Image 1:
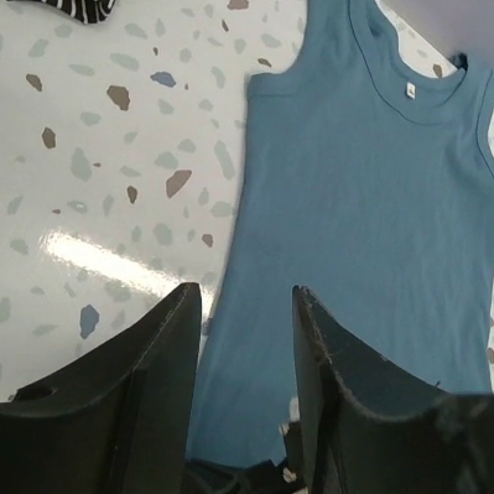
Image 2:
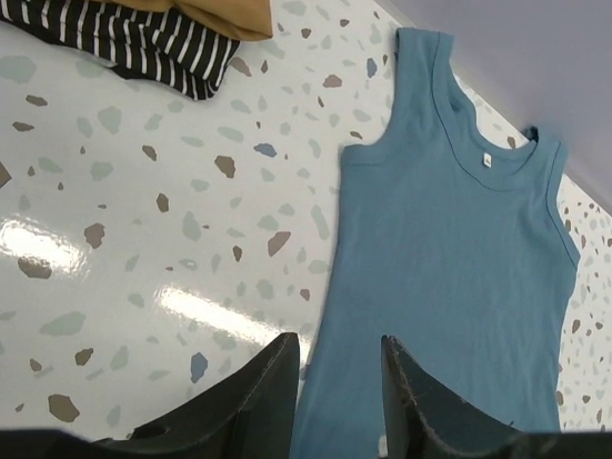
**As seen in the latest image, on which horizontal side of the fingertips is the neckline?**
right

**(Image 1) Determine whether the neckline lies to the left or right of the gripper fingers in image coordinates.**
right

